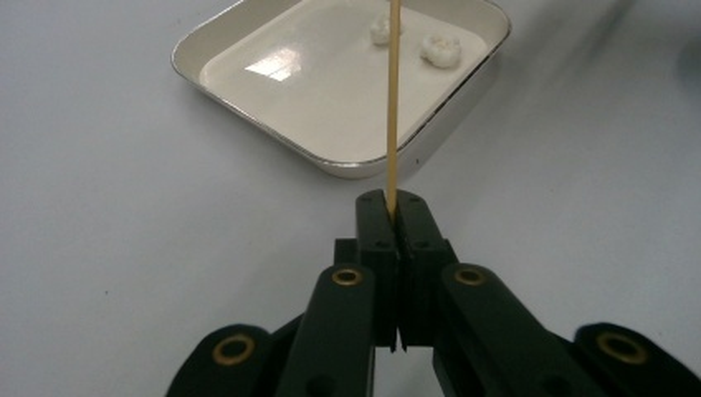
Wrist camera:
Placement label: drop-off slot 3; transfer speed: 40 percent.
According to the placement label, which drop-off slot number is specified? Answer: Slot 3
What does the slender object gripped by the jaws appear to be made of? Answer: Wood or bamboo
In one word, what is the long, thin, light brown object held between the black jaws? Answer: Stick
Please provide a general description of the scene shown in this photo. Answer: A black robotic gripper holds a thin, light brown stick upright above a pale, plain surface. Beyond the gripper lies a shallow, off-white tray with a dark rim, containing two small, white, rounded objects. A bright patch of reflected light is visible on the floor of the tray.
I want to know how far point (409, 103) is from the camera. No need to be exact. Answer: About 187 millimeters.
